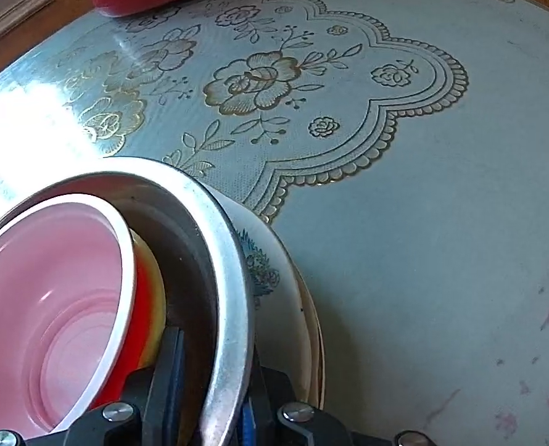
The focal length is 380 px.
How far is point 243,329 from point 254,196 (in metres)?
0.142

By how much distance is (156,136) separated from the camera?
29.3 cm

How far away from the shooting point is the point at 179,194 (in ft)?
0.415

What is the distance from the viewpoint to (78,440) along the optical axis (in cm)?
5.9

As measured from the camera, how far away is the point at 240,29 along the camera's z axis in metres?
0.378

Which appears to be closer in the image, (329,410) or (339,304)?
(329,410)

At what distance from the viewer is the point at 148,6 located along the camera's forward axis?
1.571ft

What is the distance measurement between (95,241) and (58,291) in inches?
1.49

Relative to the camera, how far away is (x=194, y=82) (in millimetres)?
329

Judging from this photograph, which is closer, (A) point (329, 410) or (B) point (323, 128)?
(A) point (329, 410)

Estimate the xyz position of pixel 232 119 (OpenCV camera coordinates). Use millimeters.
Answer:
(-30, -78, 280)

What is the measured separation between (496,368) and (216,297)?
131 millimetres

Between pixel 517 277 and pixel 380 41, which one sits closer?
pixel 517 277

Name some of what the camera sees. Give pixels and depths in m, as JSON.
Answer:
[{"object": "red bowl", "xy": [29, 326], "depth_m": 0.146}]

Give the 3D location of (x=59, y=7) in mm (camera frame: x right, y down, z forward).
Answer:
(-726, -794, 1032)

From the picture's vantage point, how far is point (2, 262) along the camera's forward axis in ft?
0.462

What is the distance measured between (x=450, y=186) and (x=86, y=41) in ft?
1.934

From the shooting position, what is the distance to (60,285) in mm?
150
